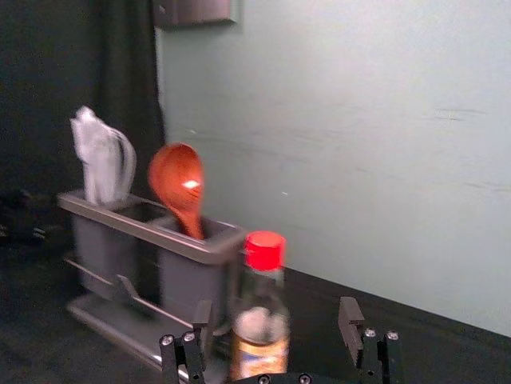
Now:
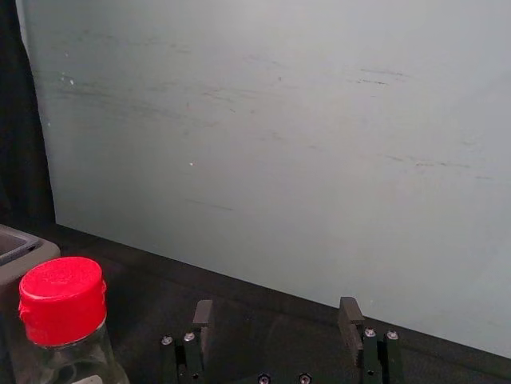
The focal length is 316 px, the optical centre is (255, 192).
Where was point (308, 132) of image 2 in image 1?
[388, 164]
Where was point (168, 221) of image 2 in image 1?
hidden
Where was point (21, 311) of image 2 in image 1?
[247, 252]
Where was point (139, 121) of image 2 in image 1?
[243, 159]
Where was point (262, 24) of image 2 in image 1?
[345, 78]
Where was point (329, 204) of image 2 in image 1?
[410, 227]
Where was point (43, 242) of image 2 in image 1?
[239, 227]
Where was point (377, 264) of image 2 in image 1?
[462, 286]
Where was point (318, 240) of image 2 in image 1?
[401, 261]
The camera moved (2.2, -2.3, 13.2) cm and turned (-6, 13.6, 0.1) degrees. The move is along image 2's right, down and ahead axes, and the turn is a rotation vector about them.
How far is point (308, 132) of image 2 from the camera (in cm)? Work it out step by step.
Match in image 1: (388, 164)
Lens distortion: small
Without the rotation = (388, 164) rotated by (6, -13.6, -0.1) degrees = (307, 133)
Shift in x = 307 - 308 = -1 px, too small to triangulate
Depth by eye ≈ 61.9 cm
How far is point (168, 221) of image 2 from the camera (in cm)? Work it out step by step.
Match in image 1: hidden, so can't triangulate
Depth by eye ≈ 78.8 cm
